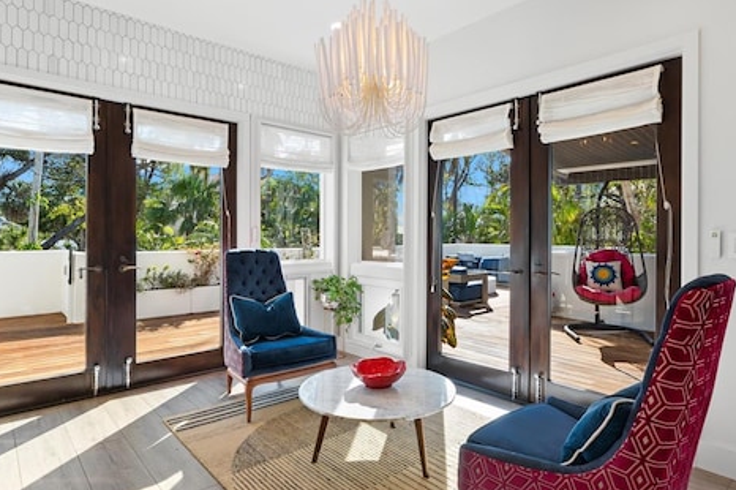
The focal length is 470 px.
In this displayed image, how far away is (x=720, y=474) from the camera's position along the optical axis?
238cm

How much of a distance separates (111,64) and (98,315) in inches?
75.3

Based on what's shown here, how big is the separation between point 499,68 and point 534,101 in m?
0.41

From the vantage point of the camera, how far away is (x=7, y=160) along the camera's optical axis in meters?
3.38

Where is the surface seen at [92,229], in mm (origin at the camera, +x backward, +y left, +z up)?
(-3687, 2056, 117)

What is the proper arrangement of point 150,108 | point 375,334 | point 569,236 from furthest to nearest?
1. point 375,334
2. point 150,108
3. point 569,236

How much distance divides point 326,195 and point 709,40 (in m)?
3.58

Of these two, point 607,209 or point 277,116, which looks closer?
point 607,209

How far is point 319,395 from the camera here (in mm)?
2467

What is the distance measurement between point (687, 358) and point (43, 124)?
4.01 meters

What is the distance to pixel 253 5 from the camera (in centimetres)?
347

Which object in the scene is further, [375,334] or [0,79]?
[375,334]

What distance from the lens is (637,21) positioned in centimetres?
266

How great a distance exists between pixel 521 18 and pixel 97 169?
11.0ft

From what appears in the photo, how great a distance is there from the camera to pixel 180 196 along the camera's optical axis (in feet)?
13.6

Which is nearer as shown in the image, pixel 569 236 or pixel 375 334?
pixel 569 236

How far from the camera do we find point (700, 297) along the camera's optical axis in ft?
3.99

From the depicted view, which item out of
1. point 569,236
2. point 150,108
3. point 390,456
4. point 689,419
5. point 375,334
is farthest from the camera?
point 375,334

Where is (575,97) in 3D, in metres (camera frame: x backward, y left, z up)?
(-2.96, -1.36, 0.96)

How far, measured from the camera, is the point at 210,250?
14.1 ft

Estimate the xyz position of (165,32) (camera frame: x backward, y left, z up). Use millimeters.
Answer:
(-3905, 1637, 1729)

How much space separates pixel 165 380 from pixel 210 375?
36cm

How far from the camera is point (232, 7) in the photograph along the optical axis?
3507 millimetres
